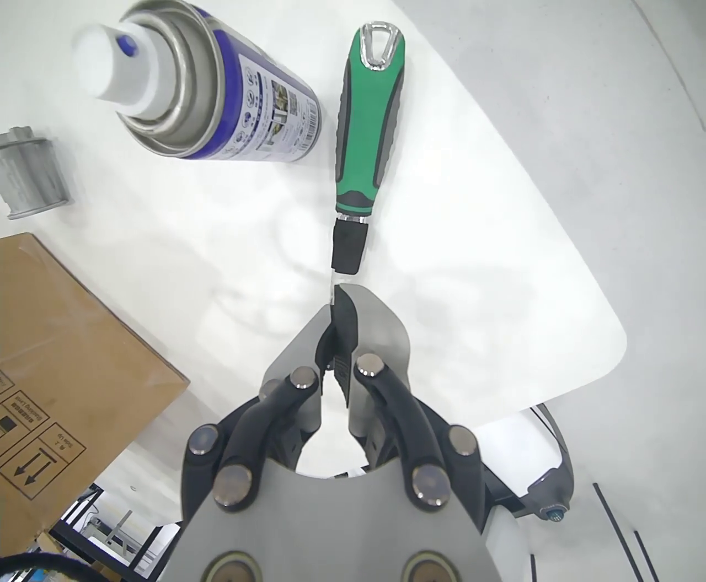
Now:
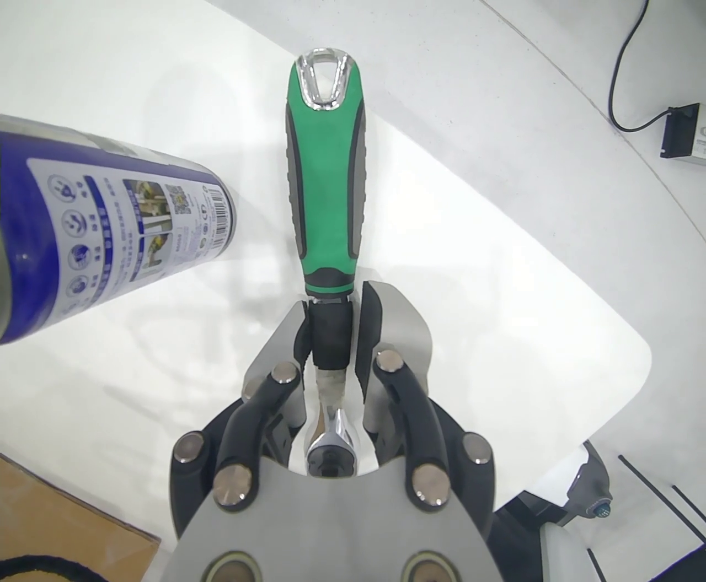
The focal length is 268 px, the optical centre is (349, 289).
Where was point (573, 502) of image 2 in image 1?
[530, 498]
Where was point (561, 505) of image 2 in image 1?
[519, 495]
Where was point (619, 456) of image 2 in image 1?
[593, 483]
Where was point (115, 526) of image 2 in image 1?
[159, 361]
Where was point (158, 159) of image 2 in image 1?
[287, 70]
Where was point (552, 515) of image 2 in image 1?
[510, 505]
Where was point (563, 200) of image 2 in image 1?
[635, 218]
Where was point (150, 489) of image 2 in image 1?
[197, 336]
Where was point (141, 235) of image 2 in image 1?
[271, 119]
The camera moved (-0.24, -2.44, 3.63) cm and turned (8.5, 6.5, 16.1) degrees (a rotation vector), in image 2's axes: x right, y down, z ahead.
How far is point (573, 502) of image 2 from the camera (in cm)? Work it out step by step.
Match in image 1: (530, 498)
Lens distortion: too large to triangulate
Depth ≈ 58.5 cm
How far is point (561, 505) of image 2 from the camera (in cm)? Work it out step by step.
Match in image 1: (519, 495)
Lens distortion: too large to triangulate
Depth ≈ 59.1 cm
